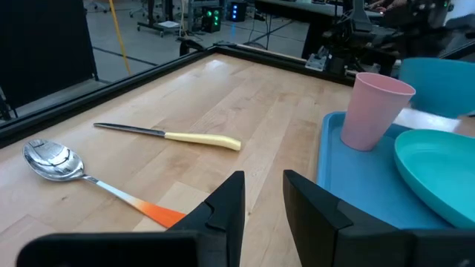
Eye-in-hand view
> Suppose the spoon seen at <55, 162> gets towed away from the knife seen at <223, 141>. Which side of the spoon seen at <55, 162> is at the back, right or left?
Right
> Is the left half of the image free of the spoon seen at <55, 162>?
No
